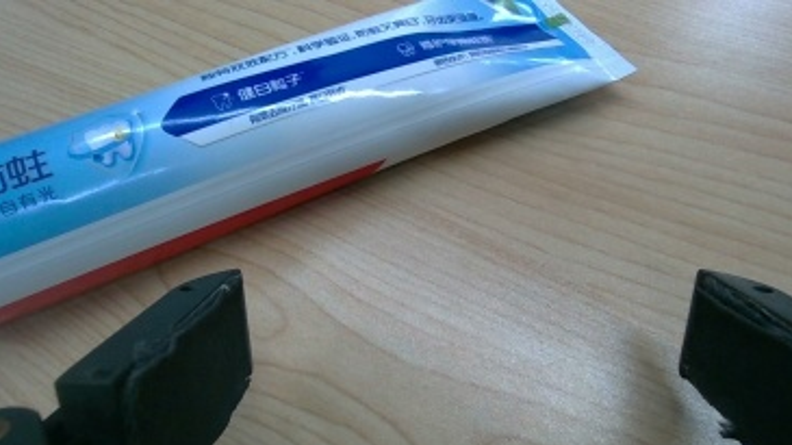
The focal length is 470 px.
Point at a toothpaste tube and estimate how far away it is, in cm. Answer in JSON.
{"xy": [107, 189], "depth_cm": 10.2}
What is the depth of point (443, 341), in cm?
11.3
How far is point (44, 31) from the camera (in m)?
0.178
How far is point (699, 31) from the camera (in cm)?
15.4
